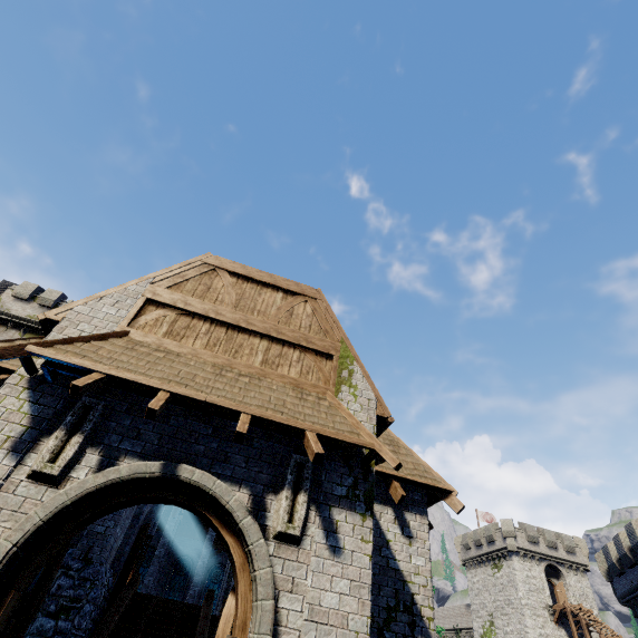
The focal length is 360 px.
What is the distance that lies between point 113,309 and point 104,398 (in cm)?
197

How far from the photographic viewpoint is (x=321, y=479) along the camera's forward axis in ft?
20.4

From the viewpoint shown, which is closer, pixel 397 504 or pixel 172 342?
pixel 172 342

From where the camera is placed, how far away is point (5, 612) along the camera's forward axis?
425 cm

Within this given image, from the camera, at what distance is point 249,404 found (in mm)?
6043

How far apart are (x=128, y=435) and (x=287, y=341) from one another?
3514mm

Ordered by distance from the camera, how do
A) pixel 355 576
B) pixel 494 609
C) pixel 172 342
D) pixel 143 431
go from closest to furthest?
pixel 355 576, pixel 143 431, pixel 172 342, pixel 494 609

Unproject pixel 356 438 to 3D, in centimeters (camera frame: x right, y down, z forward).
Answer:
(62, 201, 600)

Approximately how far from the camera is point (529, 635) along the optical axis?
1465 inches

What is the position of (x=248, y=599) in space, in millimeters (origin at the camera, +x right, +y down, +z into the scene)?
(-978, 3851, 4932)

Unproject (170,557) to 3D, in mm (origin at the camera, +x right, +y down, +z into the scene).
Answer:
(-12818, 20460, 30767)

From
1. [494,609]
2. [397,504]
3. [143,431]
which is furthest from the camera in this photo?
[494,609]

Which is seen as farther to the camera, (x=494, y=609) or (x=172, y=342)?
(x=494, y=609)

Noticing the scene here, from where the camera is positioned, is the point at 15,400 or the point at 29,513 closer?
the point at 29,513

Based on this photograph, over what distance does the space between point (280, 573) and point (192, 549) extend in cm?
3300

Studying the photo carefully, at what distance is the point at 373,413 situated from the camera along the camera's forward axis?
24.2 feet

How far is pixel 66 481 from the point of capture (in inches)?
202

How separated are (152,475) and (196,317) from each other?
340 cm

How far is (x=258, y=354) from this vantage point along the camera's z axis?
761 centimetres

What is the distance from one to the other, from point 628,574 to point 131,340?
118ft

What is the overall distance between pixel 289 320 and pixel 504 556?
5017cm

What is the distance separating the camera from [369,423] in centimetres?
719

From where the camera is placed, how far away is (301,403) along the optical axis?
6.68 meters
